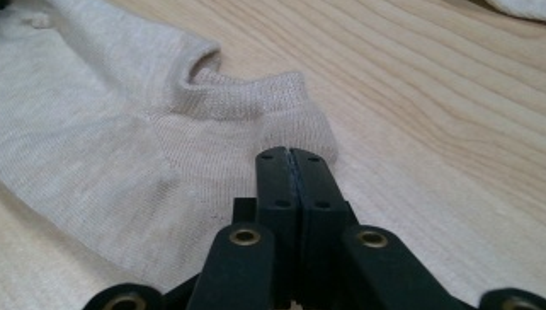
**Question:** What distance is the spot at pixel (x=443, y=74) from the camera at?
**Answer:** 143 millimeters, roughly.

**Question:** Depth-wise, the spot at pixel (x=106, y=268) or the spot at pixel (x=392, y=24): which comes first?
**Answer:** The closer one is the spot at pixel (x=106, y=268).

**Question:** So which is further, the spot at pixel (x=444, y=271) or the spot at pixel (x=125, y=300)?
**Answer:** The spot at pixel (x=444, y=271) sits farther back.

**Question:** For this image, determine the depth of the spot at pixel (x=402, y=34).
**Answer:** That's 153 millimeters.

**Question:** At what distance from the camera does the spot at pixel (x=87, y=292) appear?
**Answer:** The depth is 98 millimeters.

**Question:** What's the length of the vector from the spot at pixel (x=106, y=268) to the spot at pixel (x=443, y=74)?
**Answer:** Roughly 132 millimeters in a straight line.

